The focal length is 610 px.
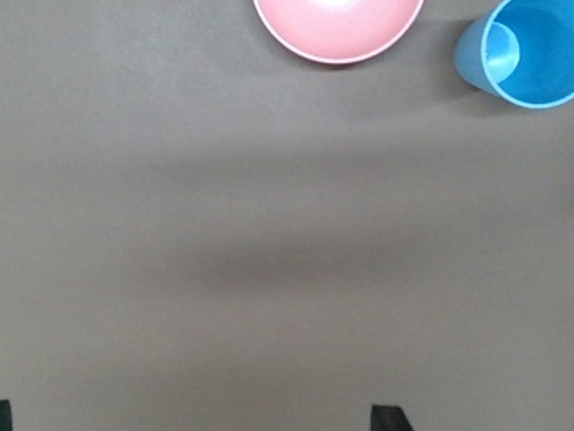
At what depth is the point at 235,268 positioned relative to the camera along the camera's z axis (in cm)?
55.7

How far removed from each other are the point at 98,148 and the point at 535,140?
38.3 cm

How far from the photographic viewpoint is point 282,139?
53.5cm

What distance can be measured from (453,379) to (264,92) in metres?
0.320

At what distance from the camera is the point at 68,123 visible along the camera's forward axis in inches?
20.59

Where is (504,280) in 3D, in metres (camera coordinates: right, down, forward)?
(0.195, 0.059, 0.570)

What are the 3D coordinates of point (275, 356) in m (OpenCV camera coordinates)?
(-0.011, 0.132, 0.576)

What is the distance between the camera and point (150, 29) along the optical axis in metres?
0.509

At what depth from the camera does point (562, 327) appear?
0.582m

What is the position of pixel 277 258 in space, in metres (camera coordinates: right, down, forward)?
(-0.009, 0.039, 0.557)

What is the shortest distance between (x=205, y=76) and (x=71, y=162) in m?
0.143

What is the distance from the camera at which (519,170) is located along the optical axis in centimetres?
55.0

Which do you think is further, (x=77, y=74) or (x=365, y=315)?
(x=365, y=315)

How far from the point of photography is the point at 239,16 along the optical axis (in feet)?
1.676

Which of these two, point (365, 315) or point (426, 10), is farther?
point (365, 315)

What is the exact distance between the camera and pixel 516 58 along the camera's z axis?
0.521 metres

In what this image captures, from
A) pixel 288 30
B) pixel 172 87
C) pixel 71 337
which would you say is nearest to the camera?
pixel 288 30

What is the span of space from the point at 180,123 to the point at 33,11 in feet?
0.519

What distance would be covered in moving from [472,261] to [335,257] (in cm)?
12.3

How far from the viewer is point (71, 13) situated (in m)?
0.504

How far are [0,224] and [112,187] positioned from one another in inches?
4.36

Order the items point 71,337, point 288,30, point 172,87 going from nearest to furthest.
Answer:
point 288,30
point 172,87
point 71,337
